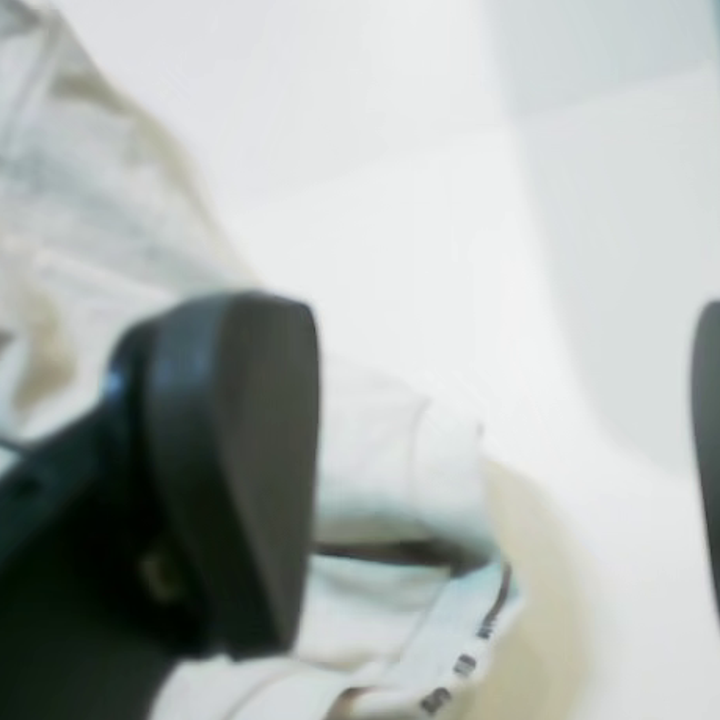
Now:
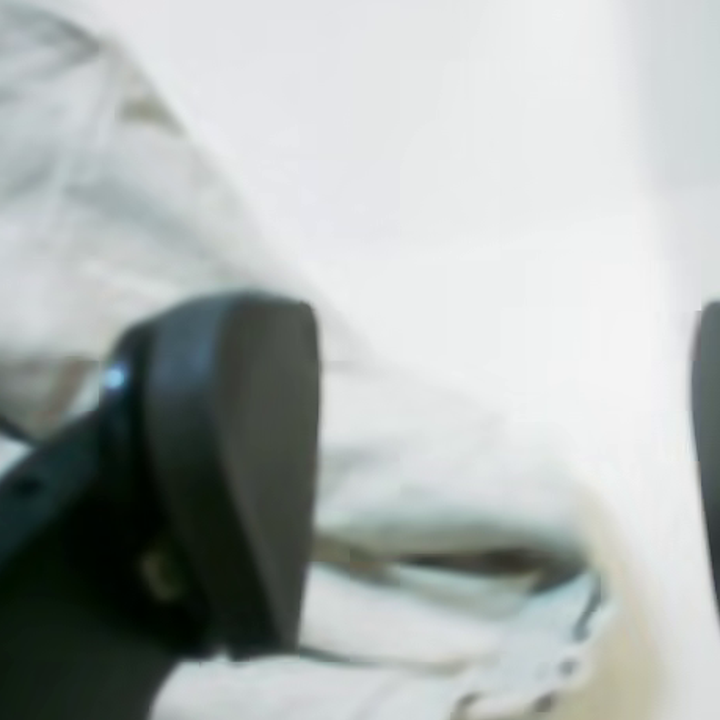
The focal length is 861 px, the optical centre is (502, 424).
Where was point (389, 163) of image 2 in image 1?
[238, 122]
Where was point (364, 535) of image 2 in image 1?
hidden
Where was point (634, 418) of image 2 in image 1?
[501, 342]
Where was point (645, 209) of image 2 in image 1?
[501, 139]
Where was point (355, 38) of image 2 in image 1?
[194, 2]
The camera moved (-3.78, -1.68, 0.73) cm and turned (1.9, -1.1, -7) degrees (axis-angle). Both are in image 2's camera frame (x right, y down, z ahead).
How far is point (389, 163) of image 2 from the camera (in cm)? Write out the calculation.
Same point in image 1: (238, 122)
Lens distortion: small
Without the rotation = (238, 122) rotated by (-1.9, 1.1, 7) degrees = (295, 127)
Disparity in x = 295 − 389 = -94 px
Pixels from centre = 295 − 502 = -207 px
Depth = (focal length × move right − pixels from centre × move ahead) ÷ disparity = (861 × (-3.78) − (-207) × 0.73) ÷ (-94) = (-3254.58 − (-151.11)) ÷ (-94) = -3103.47 ÷ (-94) = 33.0 cm
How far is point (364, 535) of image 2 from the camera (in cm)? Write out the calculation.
Same point in image 1: hidden, so can't triangulate
Depth by eye ≈ 24.0 cm
